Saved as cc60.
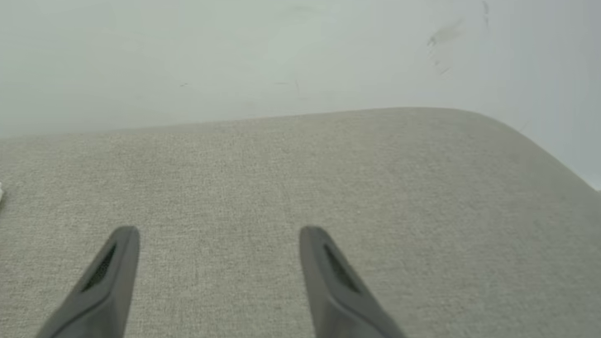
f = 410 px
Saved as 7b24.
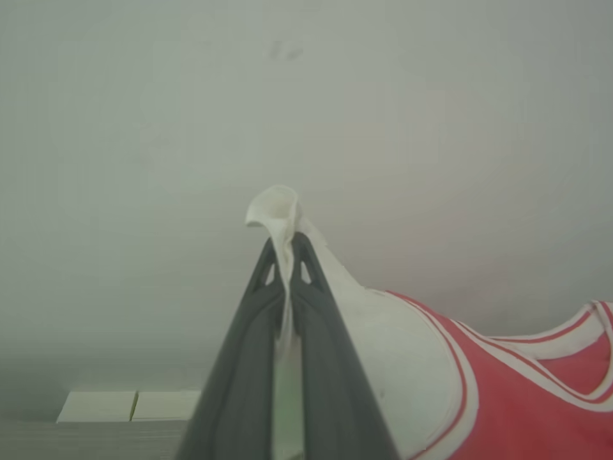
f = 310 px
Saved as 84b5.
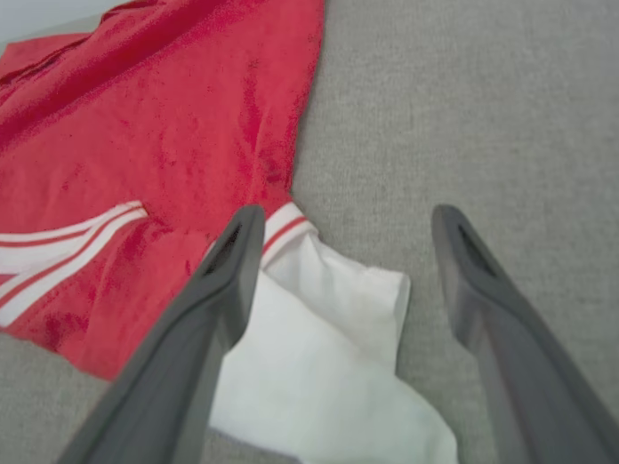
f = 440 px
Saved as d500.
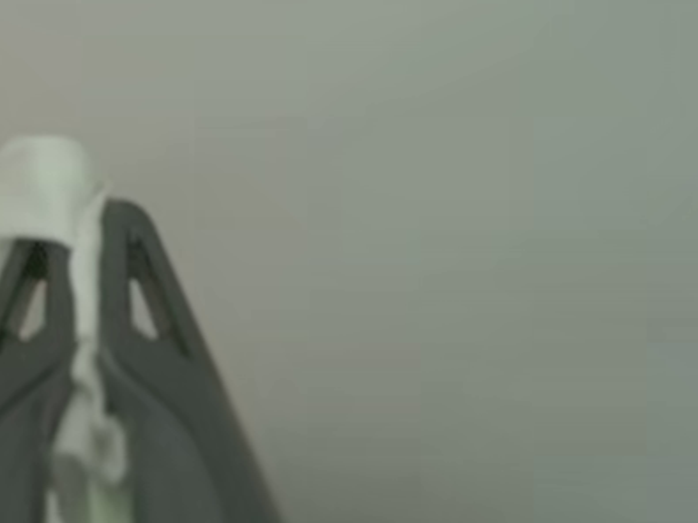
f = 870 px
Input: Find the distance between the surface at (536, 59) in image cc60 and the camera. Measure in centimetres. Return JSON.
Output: {"value_cm": 70.2}
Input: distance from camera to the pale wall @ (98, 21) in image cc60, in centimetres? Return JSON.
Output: {"value_cm": 51.9}
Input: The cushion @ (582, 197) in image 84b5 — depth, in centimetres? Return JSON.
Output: {"value_cm": 17.2}
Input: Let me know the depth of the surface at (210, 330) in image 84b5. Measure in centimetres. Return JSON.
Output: {"value_cm": 8.1}
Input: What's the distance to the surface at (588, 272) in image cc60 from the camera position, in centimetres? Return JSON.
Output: {"value_cm": 28.6}
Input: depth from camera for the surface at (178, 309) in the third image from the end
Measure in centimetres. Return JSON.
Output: {"value_cm": 34.9}
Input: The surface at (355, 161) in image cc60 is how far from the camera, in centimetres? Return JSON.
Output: {"value_cm": 37.2}
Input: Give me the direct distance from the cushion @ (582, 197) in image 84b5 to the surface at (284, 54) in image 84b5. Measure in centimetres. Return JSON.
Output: {"value_cm": 19.2}
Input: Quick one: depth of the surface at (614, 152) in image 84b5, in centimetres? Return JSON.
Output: {"value_cm": 17.7}
